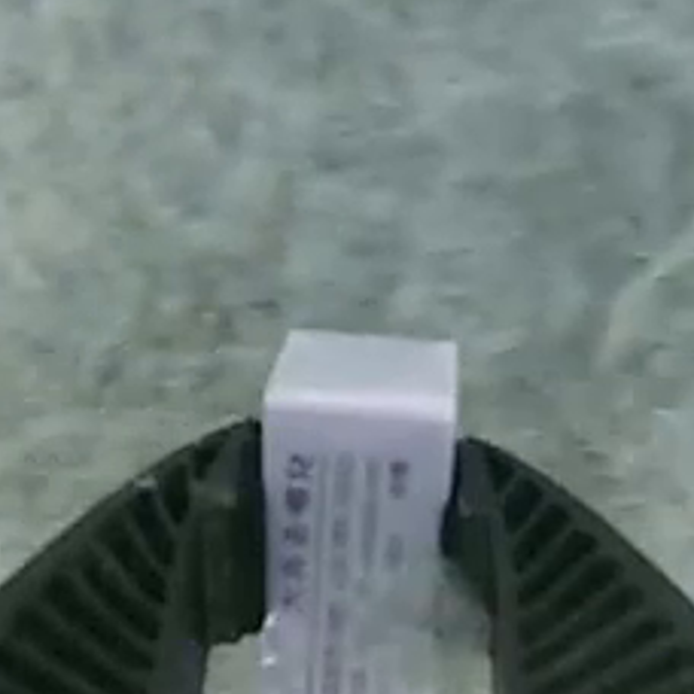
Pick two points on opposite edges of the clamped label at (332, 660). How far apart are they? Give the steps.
Real size ~ 1.7 cm
Endpoints: (258, 657), (435, 665)
Apparent size = sqrt((435 - 258)**2 + (665 - 657)**2) = 177 px
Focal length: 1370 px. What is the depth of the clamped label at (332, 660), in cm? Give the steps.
Distance from the camera = focal length * real size / apparent size = 1370 * 1.7 / 177 = 13.2 cm
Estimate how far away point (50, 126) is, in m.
0.17
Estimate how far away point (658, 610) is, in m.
0.11
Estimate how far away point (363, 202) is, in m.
0.17
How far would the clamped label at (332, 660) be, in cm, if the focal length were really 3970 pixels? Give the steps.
Distance from the camera = focal length * real size / apparent size = 3970 * 1.7 / 177 = 38.1 cm
